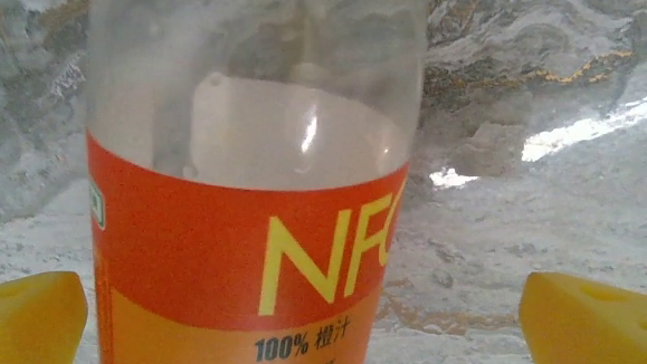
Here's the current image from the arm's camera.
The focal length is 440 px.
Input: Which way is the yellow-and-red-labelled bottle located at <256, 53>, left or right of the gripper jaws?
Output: left
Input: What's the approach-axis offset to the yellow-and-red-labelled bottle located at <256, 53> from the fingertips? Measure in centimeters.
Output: about 3.3 centimeters
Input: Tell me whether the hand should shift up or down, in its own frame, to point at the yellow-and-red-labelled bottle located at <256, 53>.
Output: up
